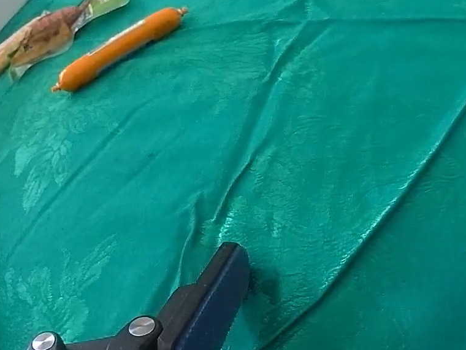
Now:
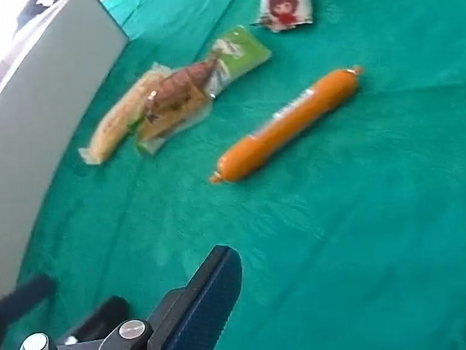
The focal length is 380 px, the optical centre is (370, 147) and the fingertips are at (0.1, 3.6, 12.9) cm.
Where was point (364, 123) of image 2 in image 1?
[175, 49]
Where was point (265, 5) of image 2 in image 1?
out of view
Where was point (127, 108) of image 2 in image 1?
[11, 43]
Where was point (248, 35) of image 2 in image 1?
out of view
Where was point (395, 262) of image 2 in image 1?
[159, 148]
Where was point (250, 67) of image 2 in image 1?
[109, 9]
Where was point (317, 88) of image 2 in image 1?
[147, 20]
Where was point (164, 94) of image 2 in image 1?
[39, 27]
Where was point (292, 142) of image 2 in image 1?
[118, 62]
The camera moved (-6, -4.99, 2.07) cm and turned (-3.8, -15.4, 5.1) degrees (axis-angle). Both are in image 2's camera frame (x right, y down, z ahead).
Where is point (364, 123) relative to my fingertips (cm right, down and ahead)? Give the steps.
Match in image 1: (175, 49)
Lens distortion: too large to triangulate
Estimated depth ≈ 19.2 cm
Right of the camera = (x − centre x) × depth ÷ focal length = (364 − 370) × 19.2 ÷ 380 = -0.3 cm
Down from the camera = (y − centre y) × depth ÷ focal length = (123 − 147) × 19.2 ÷ 380 = -1.2 cm
Offset = (right, down, depth) − fingertips = (-0.3, -1.2, 19.2) − (0.1, 3.6, 12.9) = (-0.4, -4.8, 6.3) cm
Between the fingers? no
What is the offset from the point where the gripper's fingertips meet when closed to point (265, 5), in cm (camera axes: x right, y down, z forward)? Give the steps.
Match in image 1: out of view, so can't triangulate
Estimated depth ≈ 25.4 cm
Right of the camera ≈ -7.6 cm
Down from the camera ≈ -10.3 cm
Offset = (right, down, depth) − fingertips = (-7.6, -10.3, 25.4) − (0.1, 3.6, 12.9) = (-7.7, -13.9, 12.5) cm
Between the fingers? no
